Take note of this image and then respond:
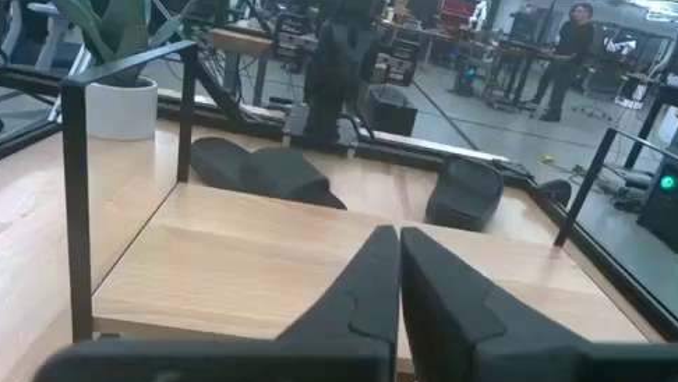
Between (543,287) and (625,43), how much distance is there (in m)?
4.23

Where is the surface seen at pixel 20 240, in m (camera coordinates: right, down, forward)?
(-0.262, 0.041, 0.373)

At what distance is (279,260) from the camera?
13.86 inches

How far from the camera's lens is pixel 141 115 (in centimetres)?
62.0

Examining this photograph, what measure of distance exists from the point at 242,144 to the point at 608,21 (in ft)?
13.48

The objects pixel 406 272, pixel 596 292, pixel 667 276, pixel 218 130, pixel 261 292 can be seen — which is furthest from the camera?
pixel 667 276

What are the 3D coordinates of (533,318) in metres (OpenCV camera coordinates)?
(0.027, 0.018, 0.063)

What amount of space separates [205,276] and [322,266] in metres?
0.09

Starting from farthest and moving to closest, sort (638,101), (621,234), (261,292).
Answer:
(638,101) > (621,234) > (261,292)

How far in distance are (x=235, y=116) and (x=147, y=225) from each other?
406mm

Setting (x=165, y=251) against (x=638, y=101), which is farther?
(x=638, y=101)

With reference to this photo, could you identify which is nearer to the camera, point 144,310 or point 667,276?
point 144,310

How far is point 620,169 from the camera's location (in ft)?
13.12

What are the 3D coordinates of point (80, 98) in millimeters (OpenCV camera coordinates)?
(-115, -41, 200)

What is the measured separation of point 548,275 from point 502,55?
402.7 cm

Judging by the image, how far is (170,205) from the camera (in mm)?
394

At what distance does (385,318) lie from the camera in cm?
6.4

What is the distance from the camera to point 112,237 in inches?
16.07

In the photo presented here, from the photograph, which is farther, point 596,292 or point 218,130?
point 218,130

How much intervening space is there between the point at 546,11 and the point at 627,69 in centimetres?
84.6

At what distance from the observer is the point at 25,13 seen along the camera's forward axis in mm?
2277

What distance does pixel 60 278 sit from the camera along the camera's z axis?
0.34 m

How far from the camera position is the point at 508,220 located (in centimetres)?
61.6
